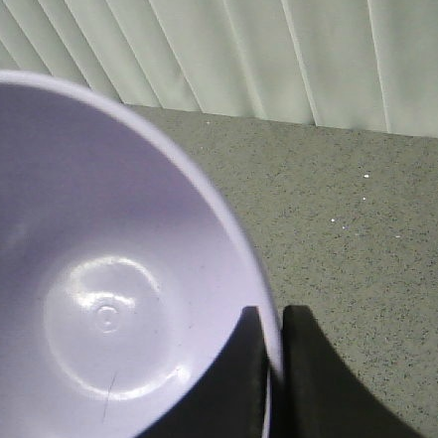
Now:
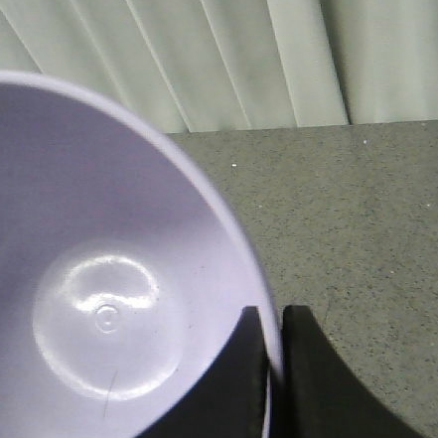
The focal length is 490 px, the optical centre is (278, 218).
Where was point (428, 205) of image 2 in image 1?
out of view
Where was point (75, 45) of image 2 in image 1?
[205, 14]
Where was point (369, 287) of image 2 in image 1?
out of view
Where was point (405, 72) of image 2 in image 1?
out of view
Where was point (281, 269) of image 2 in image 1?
[422, 331]
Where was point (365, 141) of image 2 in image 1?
out of view
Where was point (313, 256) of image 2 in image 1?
out of view
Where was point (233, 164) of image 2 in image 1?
[365, 175]
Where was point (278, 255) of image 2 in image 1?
[418, 310]
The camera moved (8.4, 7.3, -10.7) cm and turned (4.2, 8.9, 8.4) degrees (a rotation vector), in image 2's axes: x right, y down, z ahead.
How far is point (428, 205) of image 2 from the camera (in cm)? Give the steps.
Same point in image 1: out of view, so can't triangulate
Depth by eye ≈ 63.8 cm
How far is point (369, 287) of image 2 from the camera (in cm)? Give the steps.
Same point in image 1: out of view, so can't triangulate
Depth by eye ≈ 57.1 cm
